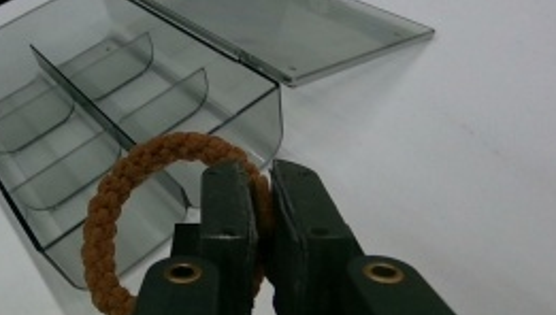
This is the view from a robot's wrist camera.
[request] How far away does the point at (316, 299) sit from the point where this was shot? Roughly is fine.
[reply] The depth is 0.08 m.
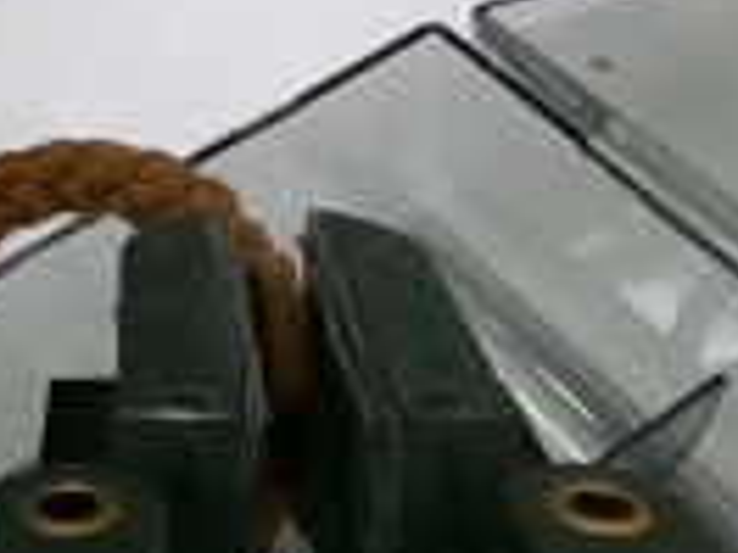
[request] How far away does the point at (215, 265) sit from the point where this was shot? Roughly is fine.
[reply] The depth is 0.09 m.
